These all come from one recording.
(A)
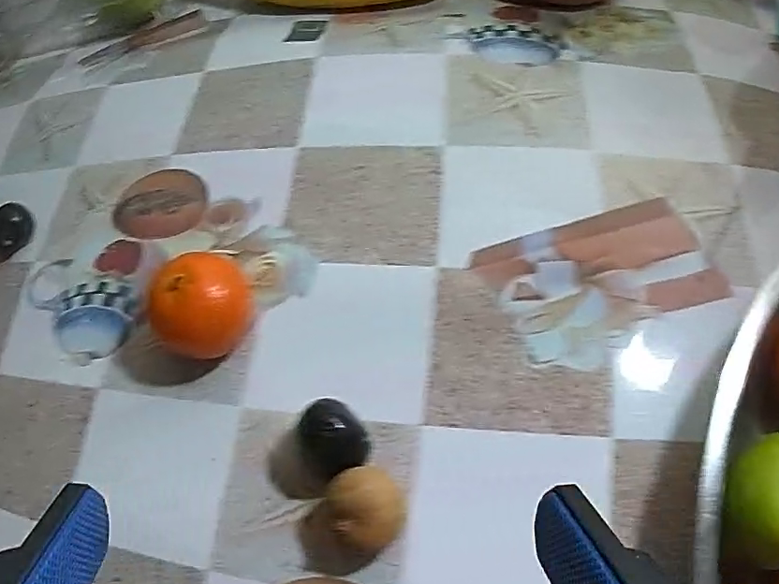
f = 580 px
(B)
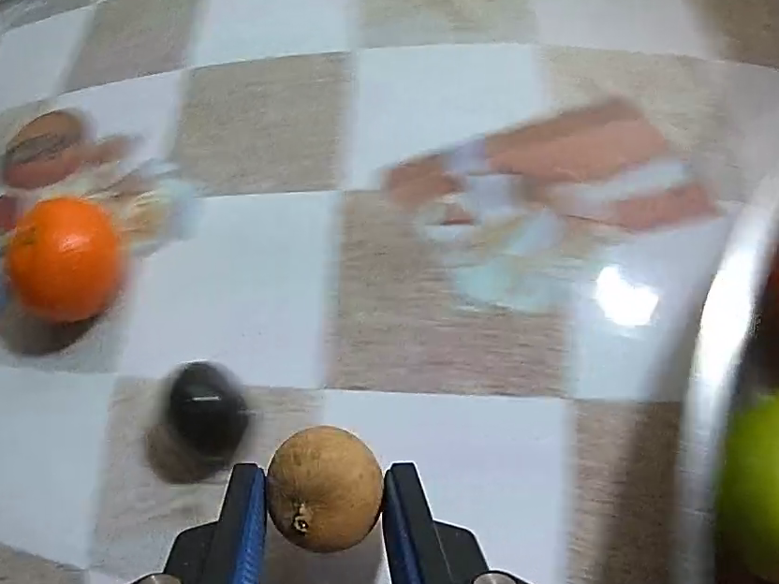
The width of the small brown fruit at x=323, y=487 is 2.4 centimetres.
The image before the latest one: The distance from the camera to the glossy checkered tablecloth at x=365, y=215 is 23.2 centimetres.
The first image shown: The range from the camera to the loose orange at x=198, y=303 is 19.6 centimetres.
